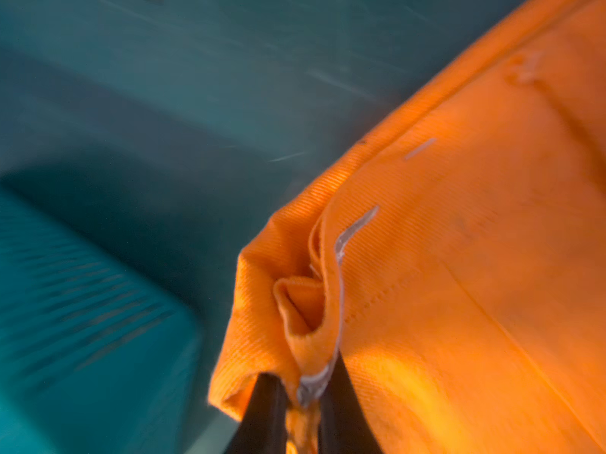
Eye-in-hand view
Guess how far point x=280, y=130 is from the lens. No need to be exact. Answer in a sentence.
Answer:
The range from the camera to point x=280, y=130 is 128 millimetres.
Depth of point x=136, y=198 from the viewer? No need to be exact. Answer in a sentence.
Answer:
Point x=136, y=198 lies at roughly 165 millimetres from the camera.
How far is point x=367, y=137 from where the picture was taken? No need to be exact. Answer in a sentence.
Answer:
Measured from the camera, point x=367, y=137 is 112 millimetres away.
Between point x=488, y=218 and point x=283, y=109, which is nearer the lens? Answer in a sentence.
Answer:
For point x=283, y=109 versus point x=488, y=218, closer to the camera is point x=488, y=218.
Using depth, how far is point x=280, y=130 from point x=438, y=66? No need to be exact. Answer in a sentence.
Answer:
Measured in 3D, the distance from point x=280, y=130 to point x=438, y=66 is 71 millimetres.
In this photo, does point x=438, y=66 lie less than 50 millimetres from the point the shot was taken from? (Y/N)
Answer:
N
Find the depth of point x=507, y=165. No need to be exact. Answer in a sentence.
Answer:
The photo places point x=507, y=165 at a depth of 99 millimetres.
